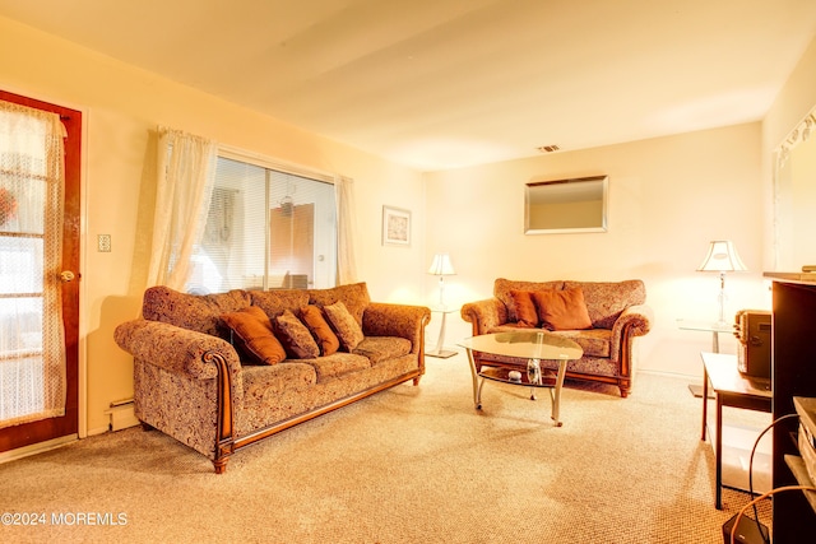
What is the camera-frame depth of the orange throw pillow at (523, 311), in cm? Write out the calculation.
Opposite edges: (521, 290), (530, 328)
Real span across the view: about 39.9 cm
Apparent span = sqrt((530 - 521)^2 + (328 - 290)^2) = 39 px
Focal length: about 400 px
Depth = focal length * real span / apparent span = 400 * 39.9 / 39 = 409.2 cm
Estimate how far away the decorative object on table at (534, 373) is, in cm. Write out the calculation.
Opposite edges: (533, 359), (534, 385)
Real span across the view: about 19.4 cm
Apparent span = sqrt((534 - 533)^2 + (385 - 359)^2) = 26 px
Depth = focal length * real span / apparent span = 400 * 19.4 / 26 = 298.5 cm
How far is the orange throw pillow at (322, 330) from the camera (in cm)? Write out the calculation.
Opposite edges: (306, 305), (333, 354)
Real span across the view: about 41.9 cm
Apparent span = sqrt((333 - 306)^2 + (354 - 305)^2) = 56 px
Depth = focal length * real span / apparent span = 400 * 41.9 / 56 = 299.3 cm
